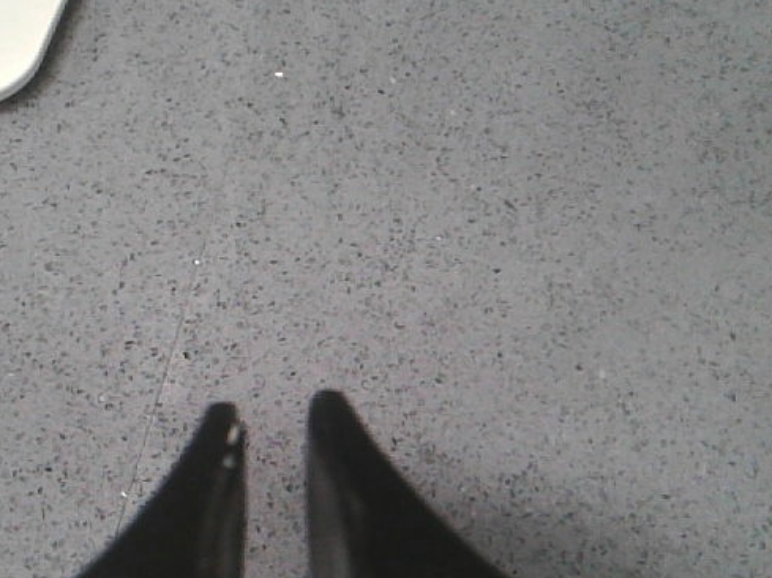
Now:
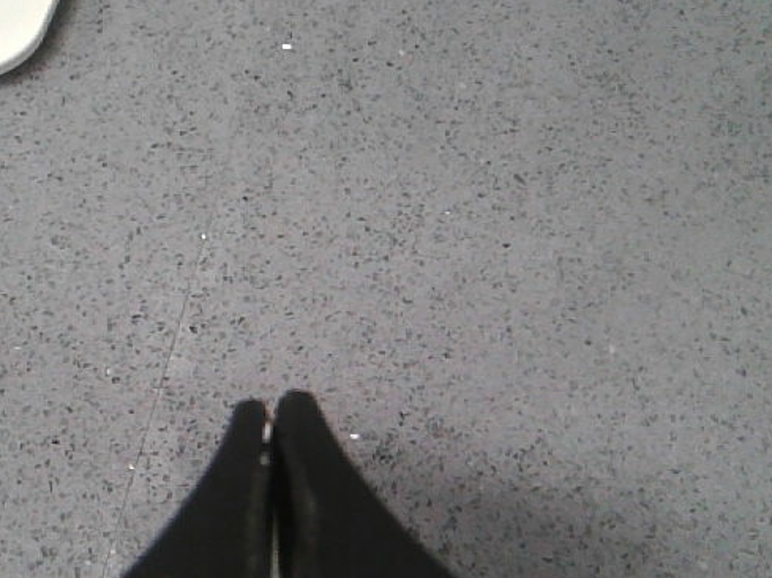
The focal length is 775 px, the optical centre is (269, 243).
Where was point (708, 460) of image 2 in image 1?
[698, 485]
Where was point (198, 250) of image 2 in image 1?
[191, 276]
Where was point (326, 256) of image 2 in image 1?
[318, 282]
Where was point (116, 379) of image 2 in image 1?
[109, 406]
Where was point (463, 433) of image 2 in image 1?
[455, 459]
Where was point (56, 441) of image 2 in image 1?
[48, 468]
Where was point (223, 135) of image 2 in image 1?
[216, 161]
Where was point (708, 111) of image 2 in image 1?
[694, 138]
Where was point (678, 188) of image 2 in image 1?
[666, 214]
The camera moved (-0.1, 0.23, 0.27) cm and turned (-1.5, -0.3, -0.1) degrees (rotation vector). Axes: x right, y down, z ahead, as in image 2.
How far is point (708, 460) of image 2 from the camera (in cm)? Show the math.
Same point in image 1: (698, 485)
Lens distortion: small
Without the rotation = (698, 485) rotated by (1.5, 0.3, 0.1) degrees = (700, 464)
Parallax in x = 700 - 708 = -8 px, too small to triangulate
Depth: about 28.1 cm
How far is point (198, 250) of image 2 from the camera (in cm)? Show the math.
Same point in image 1: (191, 276)
Lens distortion: small
Without the rotation = (191, 276) rotated by (1.5, 0.3, 0.1) degrees = (195, 256)
Parallax in y = 256 - 250 = 6 px, too small to triangulate
Depth: about 30.5 cm
